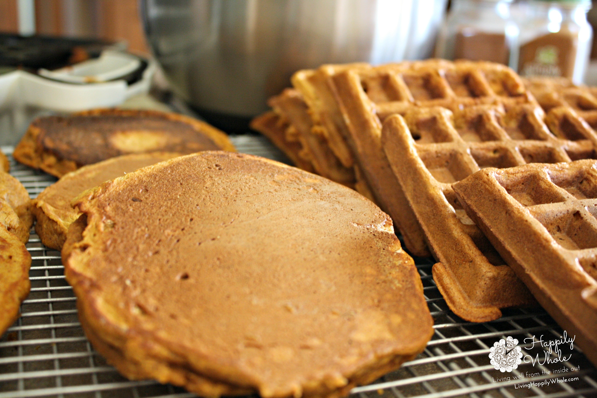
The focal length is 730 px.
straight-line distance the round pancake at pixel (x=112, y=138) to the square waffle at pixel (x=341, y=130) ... 0.113 m
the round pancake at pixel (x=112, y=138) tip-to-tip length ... 0.104 m
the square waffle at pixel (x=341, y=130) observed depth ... 0.348 m
